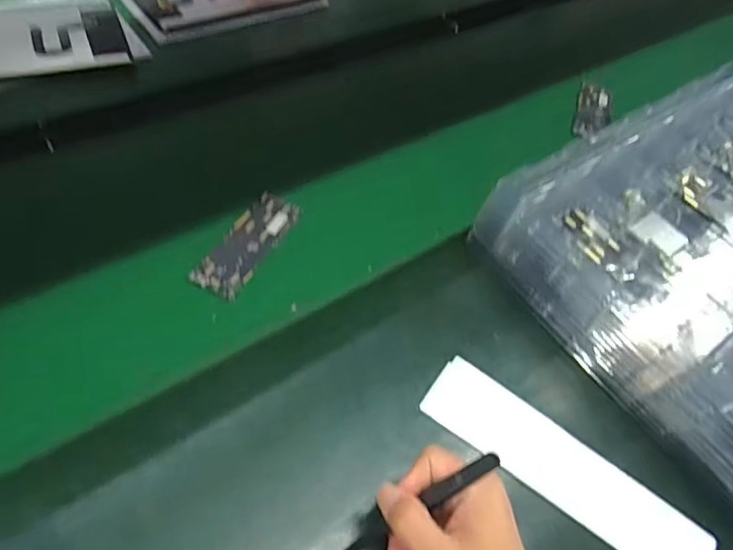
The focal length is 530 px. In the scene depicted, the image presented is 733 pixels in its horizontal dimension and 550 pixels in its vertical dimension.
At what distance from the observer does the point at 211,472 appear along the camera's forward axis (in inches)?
13.96

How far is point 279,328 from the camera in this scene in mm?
434

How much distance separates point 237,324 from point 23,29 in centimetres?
50.9

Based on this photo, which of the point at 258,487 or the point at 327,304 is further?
the point at 327,304

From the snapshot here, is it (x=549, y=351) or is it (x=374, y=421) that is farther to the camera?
(x=549, y=351)

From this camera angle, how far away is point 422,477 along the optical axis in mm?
323

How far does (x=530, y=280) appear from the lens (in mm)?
467

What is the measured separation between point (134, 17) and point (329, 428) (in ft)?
1.98

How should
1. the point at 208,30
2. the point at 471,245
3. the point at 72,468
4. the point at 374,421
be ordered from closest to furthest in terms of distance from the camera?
1. the point at 72,468
2. the point at 374,421
3. the point at 471,245
4. the point at 208,30

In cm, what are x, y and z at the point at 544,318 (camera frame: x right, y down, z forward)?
(15.2, 3.7, 46.4)

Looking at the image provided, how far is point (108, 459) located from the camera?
0.34m

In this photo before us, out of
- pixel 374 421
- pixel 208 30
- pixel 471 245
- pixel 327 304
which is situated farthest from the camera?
pixel 208 30

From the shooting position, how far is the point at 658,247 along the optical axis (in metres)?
0.47

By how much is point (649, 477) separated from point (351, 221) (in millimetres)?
330

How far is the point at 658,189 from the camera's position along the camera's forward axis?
50.7 cm

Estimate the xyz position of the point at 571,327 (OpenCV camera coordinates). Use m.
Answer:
(0.169, 0.043, 0.449)

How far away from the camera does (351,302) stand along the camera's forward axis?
0.46 meters

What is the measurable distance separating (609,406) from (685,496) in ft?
0.27

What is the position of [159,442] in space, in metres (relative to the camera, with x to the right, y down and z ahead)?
(-0.142, 0.114, 0.358)

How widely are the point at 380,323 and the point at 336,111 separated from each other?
420 mm

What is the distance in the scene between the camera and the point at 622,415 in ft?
1.44

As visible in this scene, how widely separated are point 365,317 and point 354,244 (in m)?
0.08

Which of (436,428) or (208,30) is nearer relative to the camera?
(436,428)
